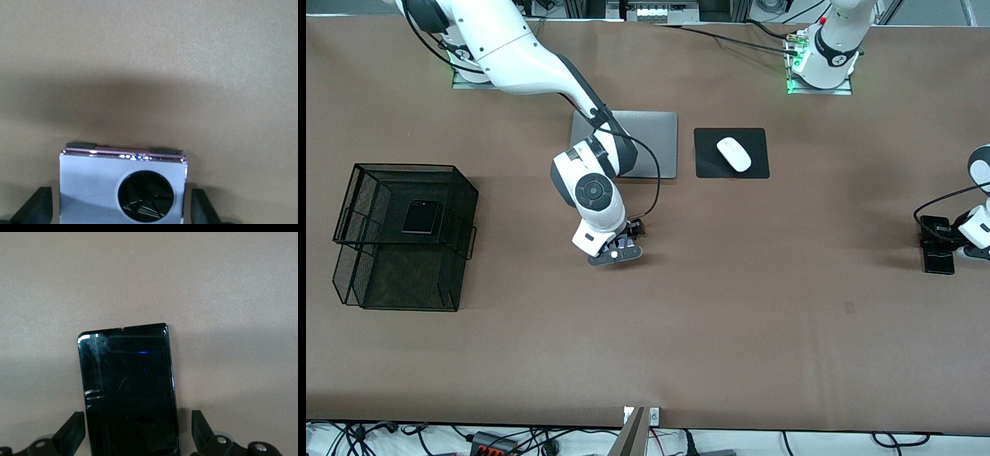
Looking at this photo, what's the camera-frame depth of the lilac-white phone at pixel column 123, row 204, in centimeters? 13.5 cm
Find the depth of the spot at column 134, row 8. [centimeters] 13.5 cm
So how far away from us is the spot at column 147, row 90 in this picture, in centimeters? 14.3 cm
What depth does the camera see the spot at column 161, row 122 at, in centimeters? 14.6 cm
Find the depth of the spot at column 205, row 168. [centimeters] 15.1 cm
